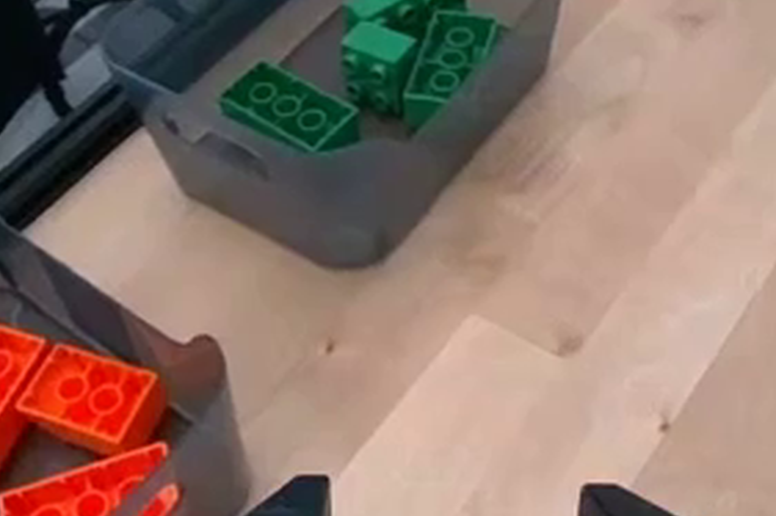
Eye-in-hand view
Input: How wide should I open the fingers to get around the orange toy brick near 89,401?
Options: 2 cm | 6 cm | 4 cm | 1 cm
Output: 4 cm
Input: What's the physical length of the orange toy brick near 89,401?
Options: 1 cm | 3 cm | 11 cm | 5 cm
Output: 5 cm
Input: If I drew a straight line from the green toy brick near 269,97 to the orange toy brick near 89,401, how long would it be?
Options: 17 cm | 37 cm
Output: 17 cm
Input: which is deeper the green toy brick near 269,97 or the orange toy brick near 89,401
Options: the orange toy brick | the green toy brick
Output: the green toy brick
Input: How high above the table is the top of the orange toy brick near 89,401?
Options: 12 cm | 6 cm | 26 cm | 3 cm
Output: 3 cm
